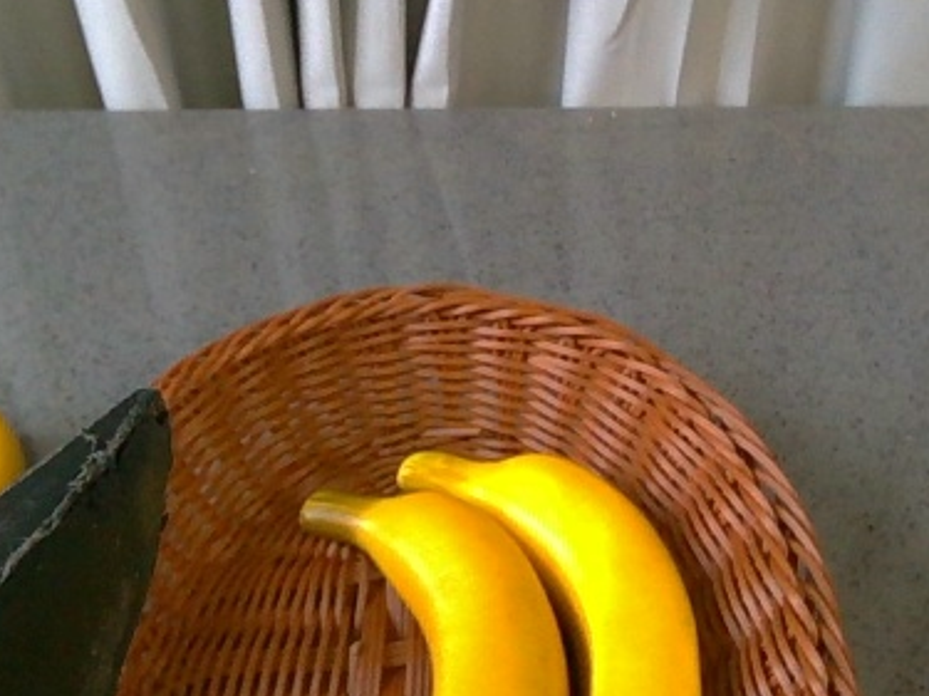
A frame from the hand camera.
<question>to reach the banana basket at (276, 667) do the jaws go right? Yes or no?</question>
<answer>no</answer>
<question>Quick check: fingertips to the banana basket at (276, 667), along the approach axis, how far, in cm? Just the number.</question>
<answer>12.3</answer>
